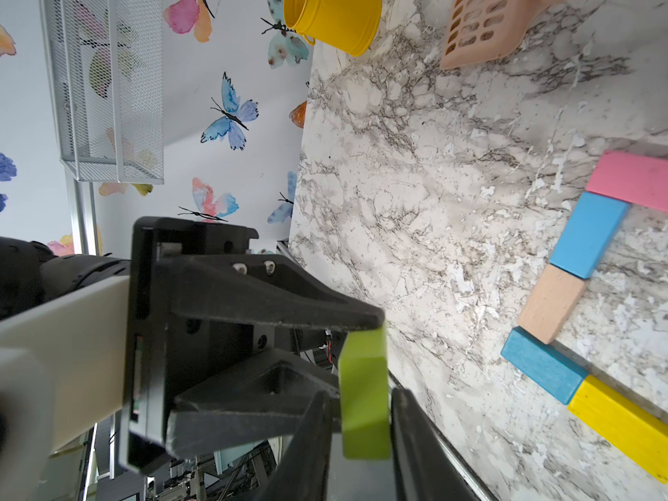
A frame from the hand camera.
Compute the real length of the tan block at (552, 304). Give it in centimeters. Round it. 6
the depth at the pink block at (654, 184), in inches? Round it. 7
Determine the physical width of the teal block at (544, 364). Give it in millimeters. 32
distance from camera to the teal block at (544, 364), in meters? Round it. 0.24
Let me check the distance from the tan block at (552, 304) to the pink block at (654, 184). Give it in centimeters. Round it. 10
